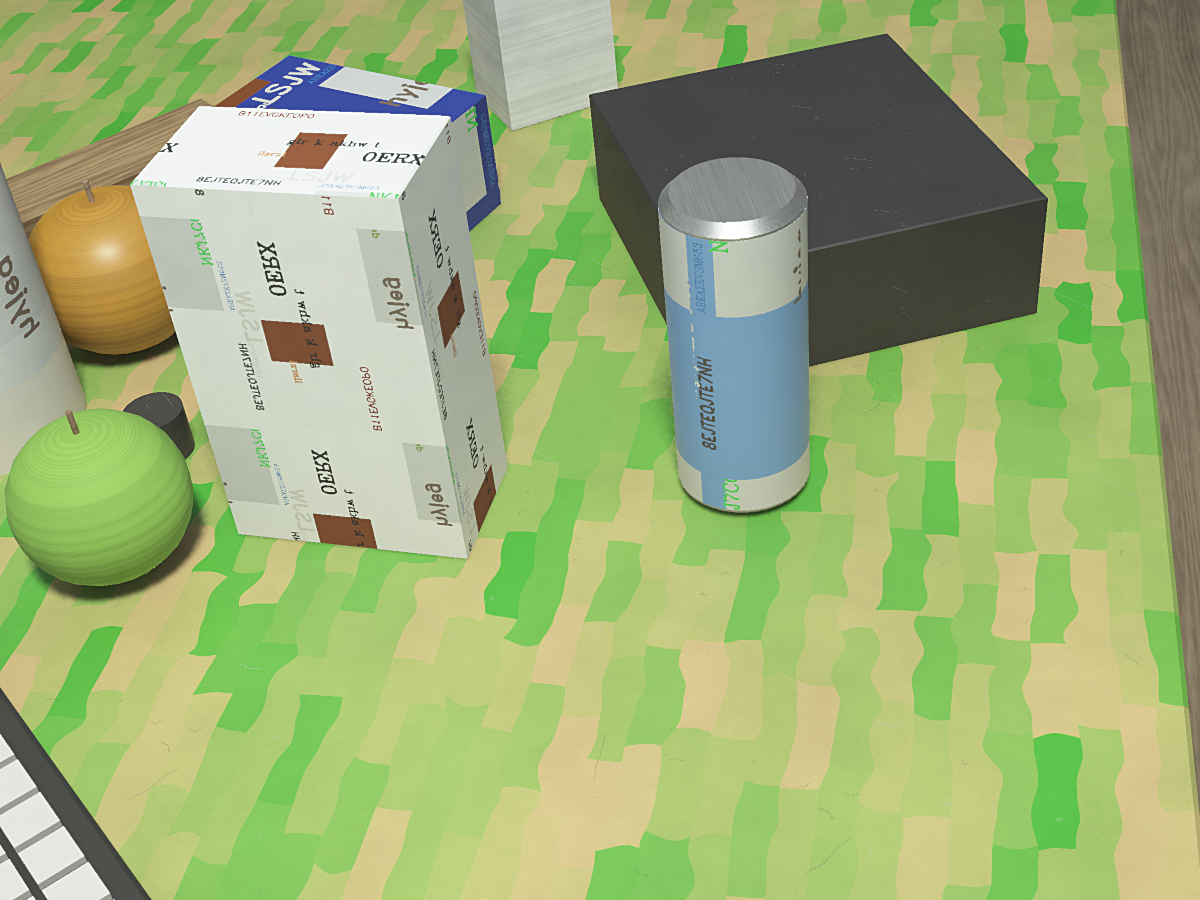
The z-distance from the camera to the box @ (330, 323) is 57.5 centimetres.
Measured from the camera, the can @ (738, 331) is 58.3 centimetres away.
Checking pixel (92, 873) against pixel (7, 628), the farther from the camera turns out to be pixel (7, 628).
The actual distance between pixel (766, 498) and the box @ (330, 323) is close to 18.2 centimetres.
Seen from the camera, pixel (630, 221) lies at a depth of 77.3 centimetres.
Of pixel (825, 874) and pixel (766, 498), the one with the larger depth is pixel (766, 498).
